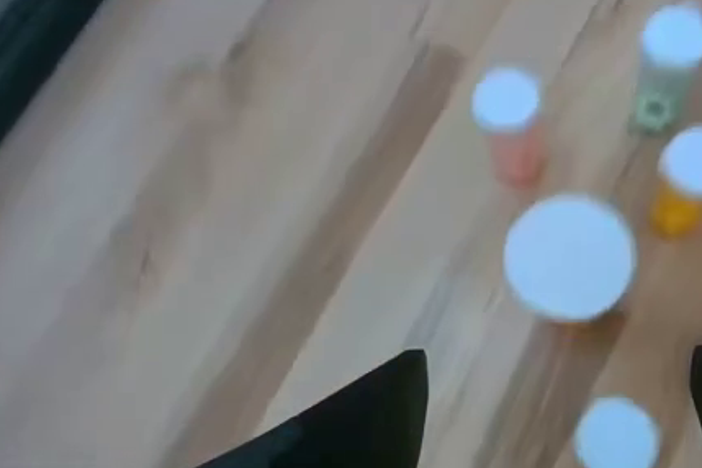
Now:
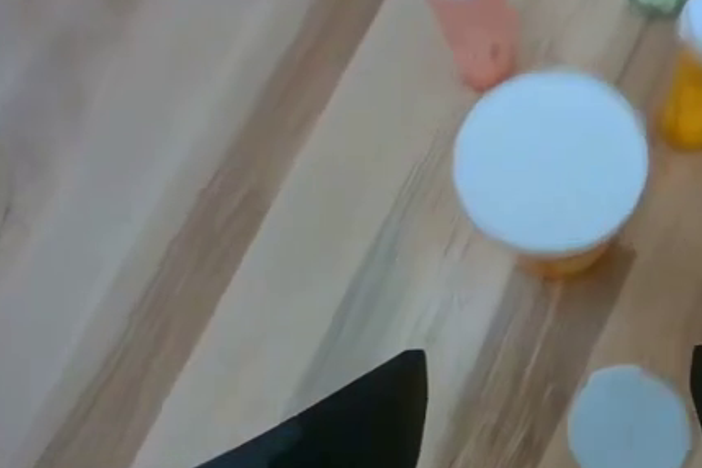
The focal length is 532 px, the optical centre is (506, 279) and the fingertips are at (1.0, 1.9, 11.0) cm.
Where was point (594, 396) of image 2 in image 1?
[596, 418]
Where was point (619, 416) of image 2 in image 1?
[613, 432]
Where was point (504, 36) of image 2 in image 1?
[534, 148]
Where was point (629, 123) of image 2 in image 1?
[621, 236]
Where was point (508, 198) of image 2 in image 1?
[541, 283]
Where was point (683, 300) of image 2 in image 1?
[663, 350]
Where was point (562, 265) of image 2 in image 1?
[572, 324]
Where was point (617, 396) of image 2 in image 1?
[612, 420]
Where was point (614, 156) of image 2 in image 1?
[609, 259]
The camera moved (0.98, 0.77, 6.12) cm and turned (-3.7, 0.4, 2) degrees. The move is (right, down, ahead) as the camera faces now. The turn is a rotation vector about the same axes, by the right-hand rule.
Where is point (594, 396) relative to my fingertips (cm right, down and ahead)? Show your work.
Same point in image 1: (596, 418)
Lens distortion: small
Without the rotation = (596, 418) rotated by (3.7, -0.4, -2) degrees = (595, 379)
Disparity in y = 379 − 396 = -17 px
Pixels from centre = 379 − 279 = 100 px
Depth = (focal length × move down − pixels from centre × move ahead) / disparity = (532 × 0.77 − 100 × 6.12) / (-17) = (409.64 − 612) / (-17) = -202.36 / (-17) = 11.9 cm
Right of the camera = (x − centre x) × depth / focal length = (594 − 506) × 11.9 / 532 = 2.0 cm
Down from the camera = (y − centre y) × depth / focal length = (396 − 279) × 11.9 / 532 = 2.6 cm
Offset = (right, down, depth) − fingertips = (2.0, 2.6, 11.9) − (1.0, 1.9, 11.0) = (1.0, 0.7, 0.9) cm
If I closed now, would that point be between the fingertips? maybe
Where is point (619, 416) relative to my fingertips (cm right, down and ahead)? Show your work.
Same point in image 1: (613, 432)
Lens distortion: small
Without the rotation = (613, 432) rotated by (3.7, -0.4, -2) degrees = (612, 392)
Disparity in y = 392 − 416 = -24 px
Pixels from centre = 392 − 279 = 113 px
Depth = (focal length × move down − pixels from centre × move ahead) / disparity = (532 × 0.77 − 113 × 6.12) / (-24) = (409.64 − 691.56) / (-24) = -281.92 / (-24) = 11.7 cm
Right of the camera = (x − centre x) × depth / focal length = (619 − 506) × 11.7 / 532 = 2.5 cm
Down from the camera = (y − centre y) × depth / focal length = (416 − 279) × 11.7 / 532 = 3.0 cm
Offset = (right, down, depth) − fingertips = (2.5, 3.0, 11.7) − (1.0, 1.9, 11.0) = (1.5, 1.1, 0.7) cm
If I closed now, would that point be between the fingertips? maybe
